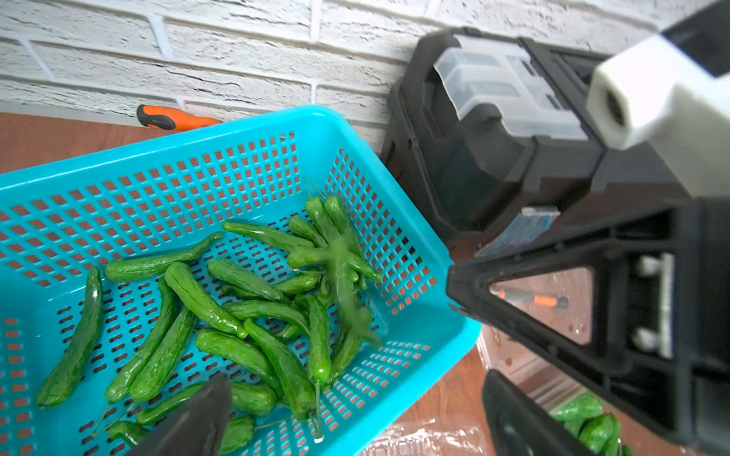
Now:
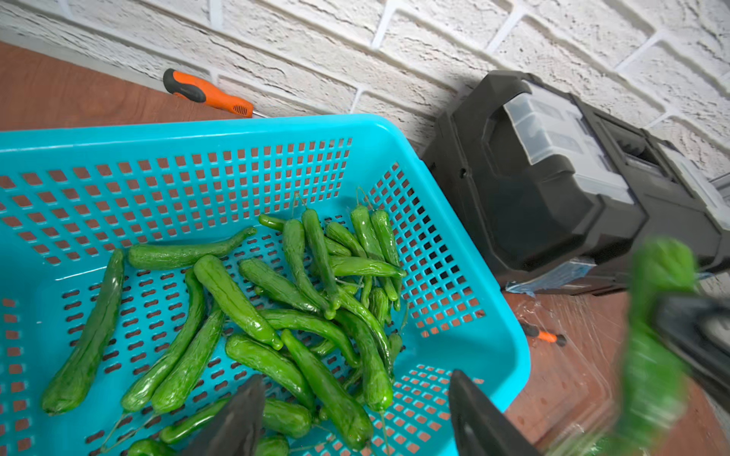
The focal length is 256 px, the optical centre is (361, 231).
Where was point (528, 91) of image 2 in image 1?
[456, 45]
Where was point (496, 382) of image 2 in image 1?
[441, 345]
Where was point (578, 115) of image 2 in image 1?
[526, 57]
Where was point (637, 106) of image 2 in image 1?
[621, 32]
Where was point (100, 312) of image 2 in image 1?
[85, 322]
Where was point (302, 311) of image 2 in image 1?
[265, 301]
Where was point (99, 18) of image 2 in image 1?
[76, 75]
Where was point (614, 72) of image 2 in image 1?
[578, 2]
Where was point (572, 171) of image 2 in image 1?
[498, 117]
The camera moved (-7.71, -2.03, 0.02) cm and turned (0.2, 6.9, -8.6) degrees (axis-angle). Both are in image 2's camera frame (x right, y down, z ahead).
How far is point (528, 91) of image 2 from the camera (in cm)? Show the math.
Same point in image 1: (456, 45)
Lens distortion: small, but non-square pixels can throw off triangulation
Depth by eye ≈ 23.7 cm
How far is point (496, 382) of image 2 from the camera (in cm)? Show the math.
Same point in image 1: (441, 345)
Lens distortion: small, but non-square pixels can throw off triangulation
Depth by eye ≈ 18.8 cm
